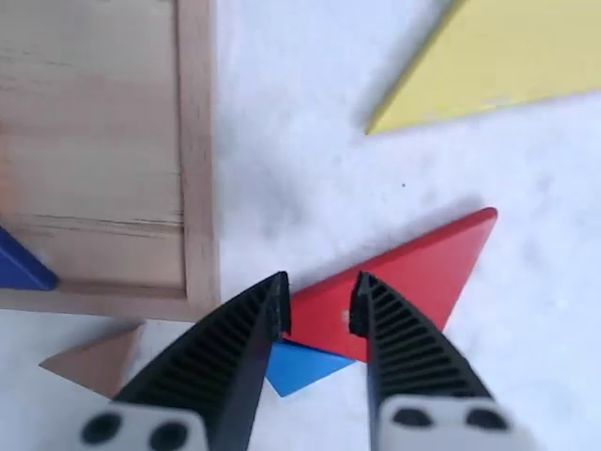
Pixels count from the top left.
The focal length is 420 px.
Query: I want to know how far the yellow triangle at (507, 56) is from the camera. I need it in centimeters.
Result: About 12 centimeters
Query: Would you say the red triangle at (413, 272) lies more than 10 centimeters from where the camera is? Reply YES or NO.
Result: YES
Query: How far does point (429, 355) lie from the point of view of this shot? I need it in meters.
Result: About 0.09 meters
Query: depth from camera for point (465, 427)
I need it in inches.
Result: About 3 inches
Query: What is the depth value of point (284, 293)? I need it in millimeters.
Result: About 124 millimeters
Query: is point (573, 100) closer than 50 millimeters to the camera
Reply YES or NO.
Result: NO
